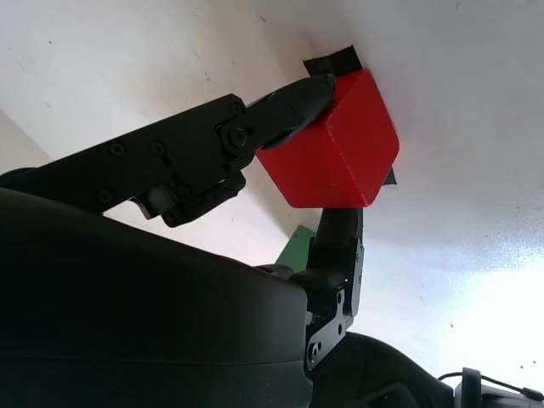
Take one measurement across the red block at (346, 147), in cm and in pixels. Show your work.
Physical size: about 6.5 cm
Opposite edges: (288, 201), (387, 111)
Size in the image = sqrt((387 - 288)^2 + (201 - 111)^2) = 134 px
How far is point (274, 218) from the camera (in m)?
0.303
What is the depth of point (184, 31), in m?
0.196
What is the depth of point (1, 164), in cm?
53.7
